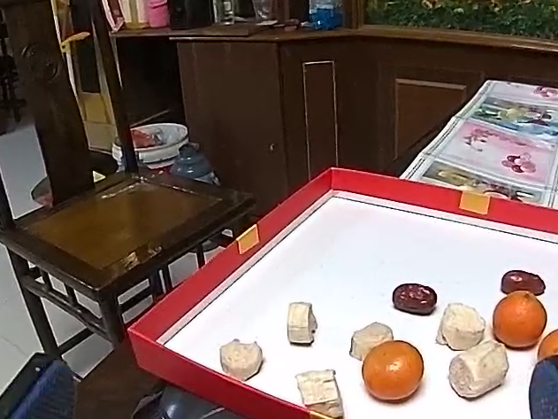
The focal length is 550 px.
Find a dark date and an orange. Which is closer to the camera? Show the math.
Dark date: at (413, 297), depth ≈ 33.3 cm
Orange: at (393, 368), depth ≈ 26.7 cm
Depths: 26.7 < 33.3
Closer: orange
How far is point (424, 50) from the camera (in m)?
1.564
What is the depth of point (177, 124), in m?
2.116
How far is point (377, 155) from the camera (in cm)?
180.2
